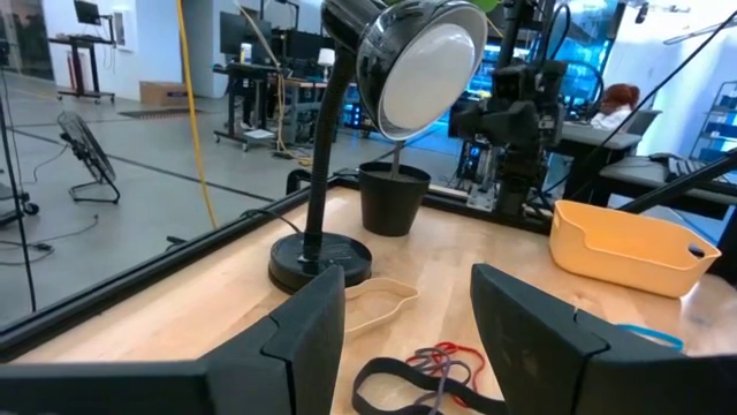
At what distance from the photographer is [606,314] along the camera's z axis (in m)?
0.47

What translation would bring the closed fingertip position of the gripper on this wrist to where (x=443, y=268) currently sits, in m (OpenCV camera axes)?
(0.092, 0.061, 0.418)

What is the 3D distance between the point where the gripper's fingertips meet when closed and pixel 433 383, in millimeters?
240

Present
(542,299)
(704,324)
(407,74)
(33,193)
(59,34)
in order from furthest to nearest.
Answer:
(59,34) > (33,193) > (704,324) > (407,74) > (542,299)

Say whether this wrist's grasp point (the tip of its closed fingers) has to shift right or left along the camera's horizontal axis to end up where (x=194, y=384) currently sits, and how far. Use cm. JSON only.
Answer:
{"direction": "left", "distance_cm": 2.7}

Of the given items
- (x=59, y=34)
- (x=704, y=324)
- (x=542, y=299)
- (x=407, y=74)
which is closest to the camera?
(x=542, y=299)

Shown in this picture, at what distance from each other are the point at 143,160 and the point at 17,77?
3.00m

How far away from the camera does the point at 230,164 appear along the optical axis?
381.9 centimetres

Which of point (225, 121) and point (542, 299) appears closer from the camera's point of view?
point (542, 299)

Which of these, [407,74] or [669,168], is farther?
[669,168]

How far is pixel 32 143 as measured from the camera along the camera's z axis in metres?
3.56

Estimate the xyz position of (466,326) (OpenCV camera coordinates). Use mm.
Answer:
(104, 125, 405)

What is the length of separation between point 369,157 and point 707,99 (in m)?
3.66

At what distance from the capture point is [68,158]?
3.29 meters

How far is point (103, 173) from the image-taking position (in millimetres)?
2644

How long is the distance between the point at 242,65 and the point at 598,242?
4248mm

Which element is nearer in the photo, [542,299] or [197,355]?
[542,299]

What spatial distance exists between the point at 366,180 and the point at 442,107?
0.25 m

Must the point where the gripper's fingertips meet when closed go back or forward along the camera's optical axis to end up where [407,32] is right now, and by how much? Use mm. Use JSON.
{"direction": "forward", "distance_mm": 180}

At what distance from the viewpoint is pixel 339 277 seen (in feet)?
0.32

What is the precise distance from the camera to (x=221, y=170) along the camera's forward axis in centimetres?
356.5

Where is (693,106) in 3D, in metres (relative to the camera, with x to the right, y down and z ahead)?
(3.443, -1.118, 3.942)

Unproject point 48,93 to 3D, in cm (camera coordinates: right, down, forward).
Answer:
(-440.2, -160.1, 503.7)

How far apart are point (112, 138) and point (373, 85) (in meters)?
4.80

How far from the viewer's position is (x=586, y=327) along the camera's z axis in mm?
67

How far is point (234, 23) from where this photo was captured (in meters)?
4.18

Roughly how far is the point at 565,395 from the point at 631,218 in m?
0.70
